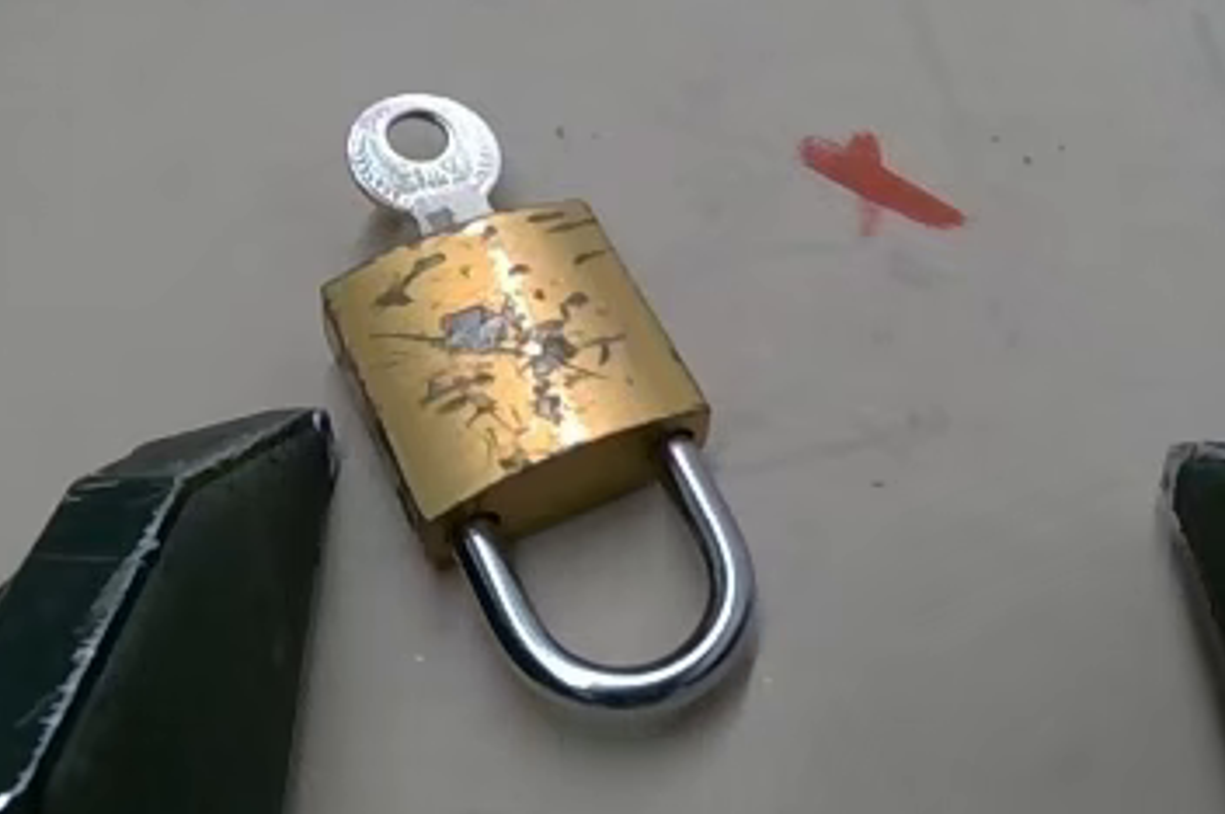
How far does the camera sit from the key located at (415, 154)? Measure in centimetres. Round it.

Around 13 cm.

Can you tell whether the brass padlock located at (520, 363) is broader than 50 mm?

no

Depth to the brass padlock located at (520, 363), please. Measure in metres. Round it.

Roughly 0.10 m.

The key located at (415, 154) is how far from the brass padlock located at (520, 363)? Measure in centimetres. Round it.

Best guess: 3 cm.

